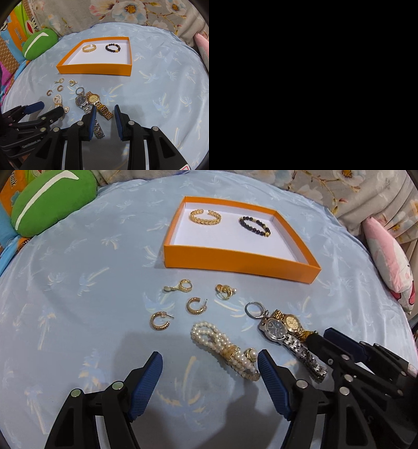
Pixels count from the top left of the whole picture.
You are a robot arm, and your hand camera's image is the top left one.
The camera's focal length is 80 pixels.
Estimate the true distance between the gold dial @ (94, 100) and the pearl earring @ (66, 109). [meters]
roughly 0.061 m
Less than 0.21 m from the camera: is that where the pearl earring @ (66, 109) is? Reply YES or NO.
YES
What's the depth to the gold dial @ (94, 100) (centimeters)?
roughly 14.6 cm
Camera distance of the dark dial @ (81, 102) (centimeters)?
roughly 14.5 cm
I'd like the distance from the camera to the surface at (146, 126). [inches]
roughly 4.2 in
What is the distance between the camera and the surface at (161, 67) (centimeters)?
roughly 18.3 cm
